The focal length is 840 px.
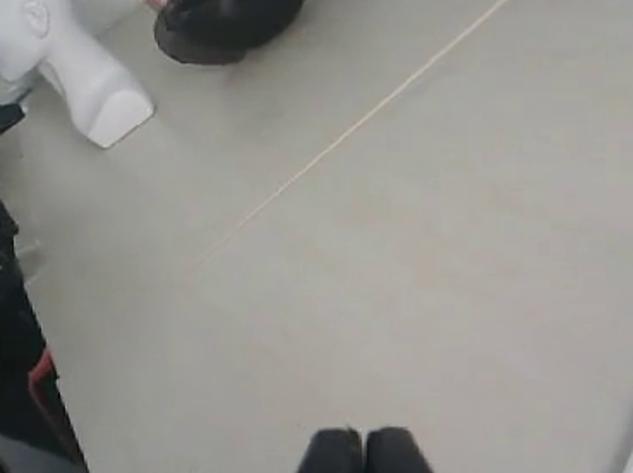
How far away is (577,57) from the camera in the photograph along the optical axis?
784 mm

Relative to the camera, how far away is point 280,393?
64.3 cm

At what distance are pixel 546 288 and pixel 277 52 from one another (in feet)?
2.27

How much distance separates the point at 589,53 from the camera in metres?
0.78

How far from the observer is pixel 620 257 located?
1.867 feet

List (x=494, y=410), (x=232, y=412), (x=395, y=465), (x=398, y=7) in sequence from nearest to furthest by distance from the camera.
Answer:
(x=395, y=465) < (x=494, y=410) < (x=232, y=412) < (x=398, y=7)

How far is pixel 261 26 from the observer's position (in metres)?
1.09

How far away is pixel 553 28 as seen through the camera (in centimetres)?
84.6

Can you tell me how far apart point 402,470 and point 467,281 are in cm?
53.8

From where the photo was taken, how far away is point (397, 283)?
0.67 m

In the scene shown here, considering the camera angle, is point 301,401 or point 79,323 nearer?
point 301,401

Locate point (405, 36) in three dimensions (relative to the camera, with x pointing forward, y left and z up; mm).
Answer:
(1004, -106, 236)

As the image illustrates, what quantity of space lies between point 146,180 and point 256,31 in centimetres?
23.7

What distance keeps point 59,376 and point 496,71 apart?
1.706 feet

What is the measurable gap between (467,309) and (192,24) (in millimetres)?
644

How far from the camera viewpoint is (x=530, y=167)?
695 mm

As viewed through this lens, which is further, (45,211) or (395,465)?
(45,211)

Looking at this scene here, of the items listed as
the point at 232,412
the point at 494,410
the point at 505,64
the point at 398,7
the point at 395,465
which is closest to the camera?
the point at 395,465

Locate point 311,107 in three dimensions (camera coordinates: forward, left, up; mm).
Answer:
(989, 6, 151)

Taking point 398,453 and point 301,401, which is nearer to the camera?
point 398,453

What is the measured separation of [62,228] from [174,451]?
51.2 centimetres

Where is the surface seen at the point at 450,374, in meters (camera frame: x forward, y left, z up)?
(0.569, -0.091, -0.094)

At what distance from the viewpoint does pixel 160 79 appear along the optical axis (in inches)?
52.50
